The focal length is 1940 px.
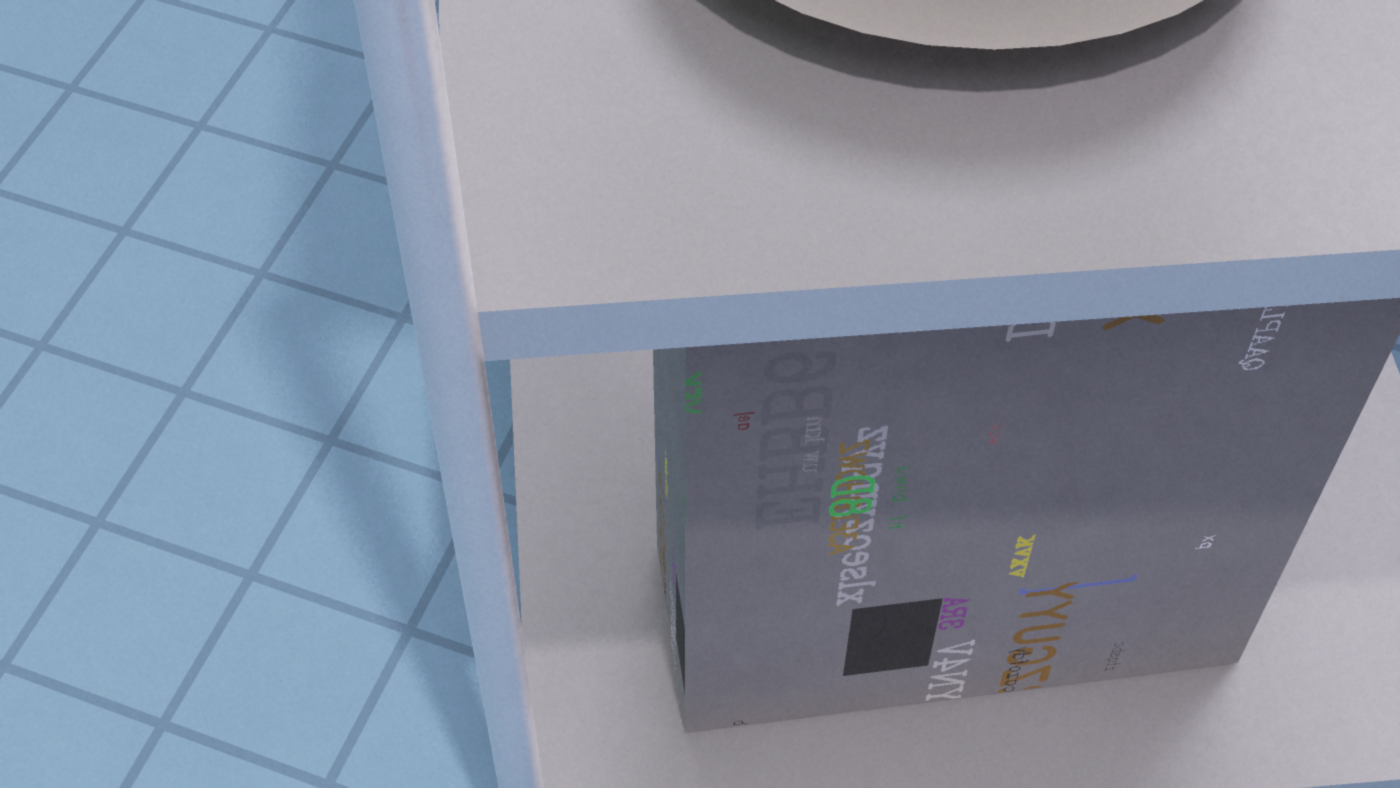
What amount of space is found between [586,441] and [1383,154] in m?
0.315

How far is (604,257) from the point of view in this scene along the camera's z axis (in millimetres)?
357

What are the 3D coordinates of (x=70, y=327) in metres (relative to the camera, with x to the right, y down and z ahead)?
(-0.220, -0.023, 0.677)

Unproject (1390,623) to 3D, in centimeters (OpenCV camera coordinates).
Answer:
(21.2, 7.0, 59.5)

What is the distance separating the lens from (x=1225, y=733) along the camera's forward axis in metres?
0.573

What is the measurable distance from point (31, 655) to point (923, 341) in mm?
323

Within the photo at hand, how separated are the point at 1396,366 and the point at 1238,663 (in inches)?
5.25

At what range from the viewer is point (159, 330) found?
67.7 cm

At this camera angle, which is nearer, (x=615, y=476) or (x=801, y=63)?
(x=801, y=63)

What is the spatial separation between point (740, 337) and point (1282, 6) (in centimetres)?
13.6

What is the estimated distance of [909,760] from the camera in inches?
22.33

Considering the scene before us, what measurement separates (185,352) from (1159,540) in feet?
1.122

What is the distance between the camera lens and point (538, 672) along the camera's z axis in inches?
22.96

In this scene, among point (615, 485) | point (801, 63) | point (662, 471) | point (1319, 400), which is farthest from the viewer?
point (615, 485)

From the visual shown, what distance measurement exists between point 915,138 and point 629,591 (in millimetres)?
258

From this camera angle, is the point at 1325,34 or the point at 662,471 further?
the point at 662,471

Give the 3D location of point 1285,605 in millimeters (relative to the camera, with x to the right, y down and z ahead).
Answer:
(181, 65, 598)

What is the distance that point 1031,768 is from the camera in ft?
1.857

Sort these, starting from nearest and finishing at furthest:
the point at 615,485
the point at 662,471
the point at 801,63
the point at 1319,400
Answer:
1. the point at 801,63
2. the point at 1319,400
3. the point at 662,471
4. the point at 615,485

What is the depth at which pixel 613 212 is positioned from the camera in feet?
1.193

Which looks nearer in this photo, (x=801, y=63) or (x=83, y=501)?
(x=801, y=63)

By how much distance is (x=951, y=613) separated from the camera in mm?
535

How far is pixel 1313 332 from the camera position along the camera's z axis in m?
0.448
